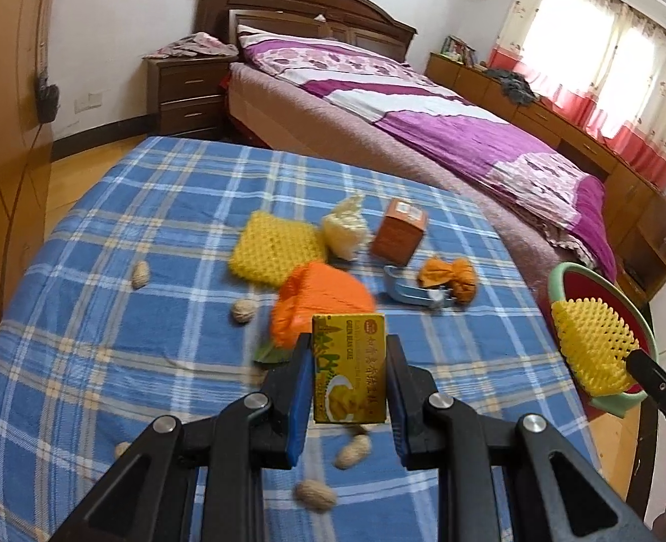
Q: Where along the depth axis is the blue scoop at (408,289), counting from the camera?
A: 11.3 inches
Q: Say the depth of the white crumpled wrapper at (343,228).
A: 10.8 inches
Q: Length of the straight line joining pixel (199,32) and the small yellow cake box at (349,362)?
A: 75.5 inches
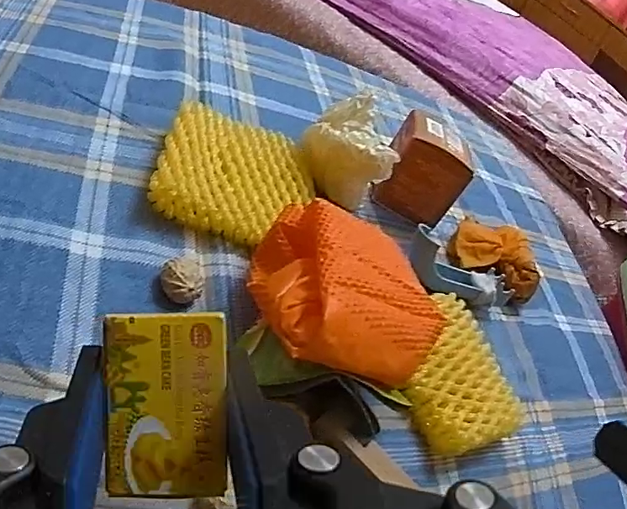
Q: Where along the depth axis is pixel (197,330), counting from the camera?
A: 4.2 inches
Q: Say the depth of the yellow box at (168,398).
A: 4.0 inches
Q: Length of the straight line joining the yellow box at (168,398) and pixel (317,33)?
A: 36.5 inches
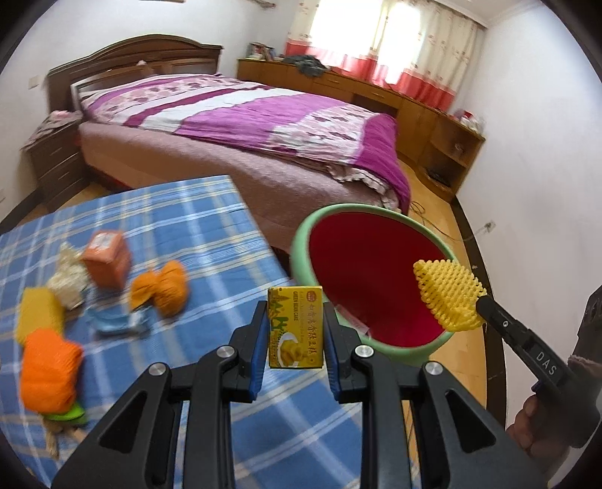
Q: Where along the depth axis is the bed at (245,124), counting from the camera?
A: 28.9 inches
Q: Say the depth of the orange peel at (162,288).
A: 7.6 inches
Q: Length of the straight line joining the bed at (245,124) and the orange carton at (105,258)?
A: 28.7 inches
